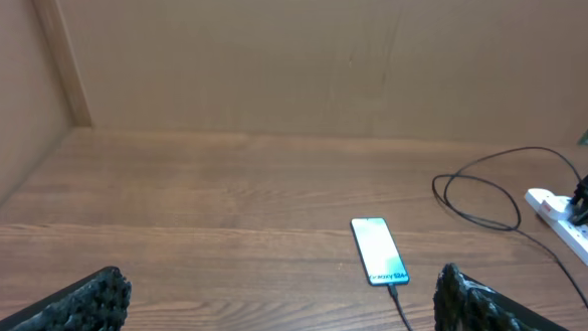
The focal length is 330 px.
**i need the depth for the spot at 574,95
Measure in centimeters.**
94.6 cm

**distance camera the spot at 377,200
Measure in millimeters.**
773 mm

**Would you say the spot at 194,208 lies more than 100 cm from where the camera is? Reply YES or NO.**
NO

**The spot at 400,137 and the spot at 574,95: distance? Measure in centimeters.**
49.4 cm

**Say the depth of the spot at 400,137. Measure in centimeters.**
100.5 cm

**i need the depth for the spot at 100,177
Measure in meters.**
0.767 m

